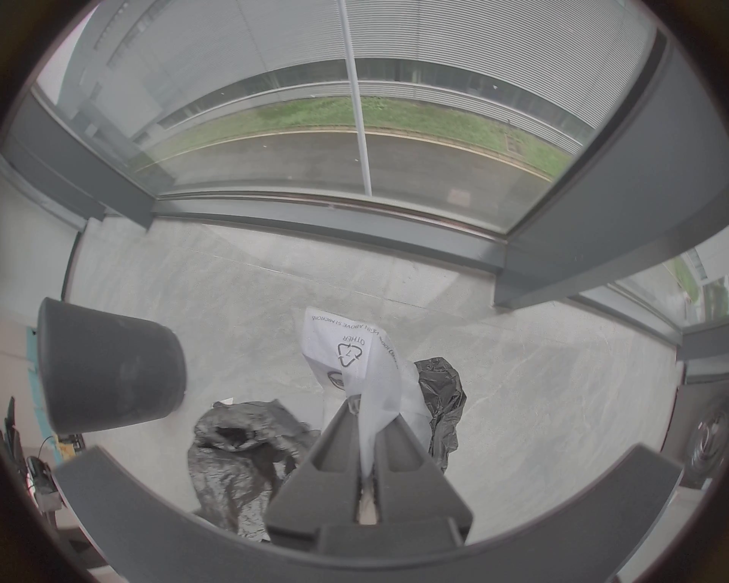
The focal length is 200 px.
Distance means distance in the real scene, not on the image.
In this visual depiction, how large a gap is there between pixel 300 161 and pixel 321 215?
13.9 cm

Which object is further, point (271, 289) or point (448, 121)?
point (271, 289)

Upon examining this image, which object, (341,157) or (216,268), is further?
(216,268)

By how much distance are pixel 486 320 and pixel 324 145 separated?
51.9 cm

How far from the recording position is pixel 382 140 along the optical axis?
28.9 cm

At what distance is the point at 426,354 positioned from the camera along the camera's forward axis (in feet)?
1.396

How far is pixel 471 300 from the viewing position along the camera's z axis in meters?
0.437

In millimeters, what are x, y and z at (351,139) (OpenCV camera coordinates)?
(-21, -273, 299)

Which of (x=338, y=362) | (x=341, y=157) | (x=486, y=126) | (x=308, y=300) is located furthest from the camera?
(x=308, y=300)

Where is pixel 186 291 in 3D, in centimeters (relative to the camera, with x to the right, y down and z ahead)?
(-58.5, -0.4, 52.0)

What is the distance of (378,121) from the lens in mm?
256

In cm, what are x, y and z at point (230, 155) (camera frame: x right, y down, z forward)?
(-33.0, -34.2, 37.1)

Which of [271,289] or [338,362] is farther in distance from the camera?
[271,289]

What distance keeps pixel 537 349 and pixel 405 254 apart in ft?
1.387

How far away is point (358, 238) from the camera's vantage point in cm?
47.8

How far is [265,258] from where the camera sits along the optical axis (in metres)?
0.510

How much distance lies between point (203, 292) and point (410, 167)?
0.656m

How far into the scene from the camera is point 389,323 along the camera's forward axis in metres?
0.446

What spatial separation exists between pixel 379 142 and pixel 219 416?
1.605 ft

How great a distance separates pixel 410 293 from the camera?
45.5 cm

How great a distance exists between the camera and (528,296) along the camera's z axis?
0.315m

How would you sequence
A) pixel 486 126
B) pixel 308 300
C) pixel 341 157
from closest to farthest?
1. pixel 486 126
2. pixel 341 157
3. pixel 308 300

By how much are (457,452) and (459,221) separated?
55.0 centimetres
